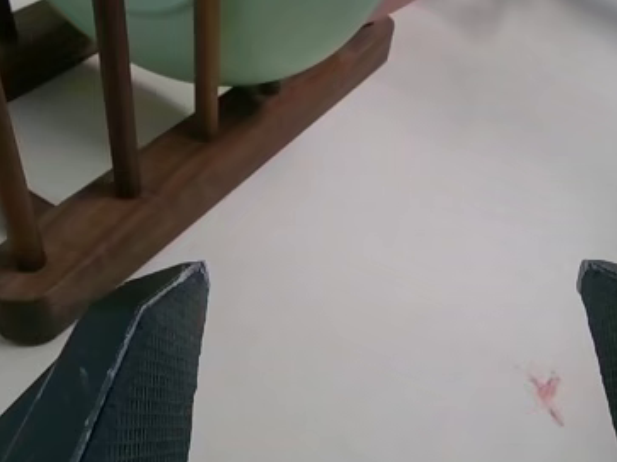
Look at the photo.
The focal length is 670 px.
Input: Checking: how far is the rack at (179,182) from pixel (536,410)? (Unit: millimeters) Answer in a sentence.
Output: The straight-line distance between the rack at (179,182) and pixel (536,410) is 124 mm.
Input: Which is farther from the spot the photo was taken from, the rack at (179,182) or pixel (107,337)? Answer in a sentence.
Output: Of the pair the rack at (179,182) and pixel (107,337), the one farther out is the rack at (179,182).
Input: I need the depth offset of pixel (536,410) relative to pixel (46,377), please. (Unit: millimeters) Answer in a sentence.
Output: From the camera, pixel (536,410) is more distant than pixel (46,377) by 109 mm.
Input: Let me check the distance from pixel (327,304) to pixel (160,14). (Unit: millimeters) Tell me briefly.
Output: distance from pixel (327,304) to pixel (160,14) is roughly 111 mm
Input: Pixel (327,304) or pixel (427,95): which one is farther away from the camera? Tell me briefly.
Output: For pixel (327,304) versus pixel (427,95), the deeper object is pixel (427,95).
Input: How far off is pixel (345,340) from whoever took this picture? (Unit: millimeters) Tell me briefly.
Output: The depth of pixel (345,340) is 189 mm.
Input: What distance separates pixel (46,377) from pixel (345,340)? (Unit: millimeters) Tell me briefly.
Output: The 3D distance between pixel (46,377) and pixel (345,340) comes to 126 mm.
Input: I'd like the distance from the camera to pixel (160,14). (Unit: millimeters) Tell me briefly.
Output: Pixel (160,14) sits 223 mm from the camera.
